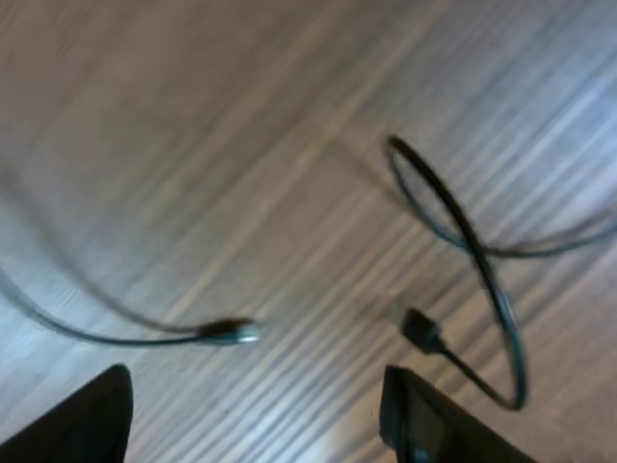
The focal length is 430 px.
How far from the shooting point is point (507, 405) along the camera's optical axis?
0.775 feet

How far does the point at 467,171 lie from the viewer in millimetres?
199

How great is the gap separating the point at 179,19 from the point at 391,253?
138 millimetres

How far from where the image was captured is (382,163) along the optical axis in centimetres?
19.3

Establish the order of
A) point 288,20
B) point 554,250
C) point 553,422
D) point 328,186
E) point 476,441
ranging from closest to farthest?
point 476,441, point 288,20, point 328,186, point 554,250, point 553,422

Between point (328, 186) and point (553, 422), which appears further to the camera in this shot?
point (553, 422)

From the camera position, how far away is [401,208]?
20.0 cm

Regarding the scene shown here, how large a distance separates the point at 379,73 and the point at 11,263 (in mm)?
188

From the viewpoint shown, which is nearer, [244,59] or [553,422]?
[244,59]

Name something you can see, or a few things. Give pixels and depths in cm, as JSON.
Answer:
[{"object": "plug", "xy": [229, 333], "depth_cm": 20.8}]

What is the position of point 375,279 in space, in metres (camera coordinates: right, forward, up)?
(0.031, 0.208, -0.023)

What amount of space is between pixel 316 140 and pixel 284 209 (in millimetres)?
34

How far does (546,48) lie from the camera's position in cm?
18.8

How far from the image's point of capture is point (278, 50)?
0.176 meters

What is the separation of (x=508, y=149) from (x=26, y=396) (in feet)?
0.865

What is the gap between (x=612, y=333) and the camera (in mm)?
230

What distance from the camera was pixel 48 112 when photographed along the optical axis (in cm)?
17.1

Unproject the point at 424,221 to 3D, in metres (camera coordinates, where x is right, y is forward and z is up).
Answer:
(0.053, 0.203, 0.005)
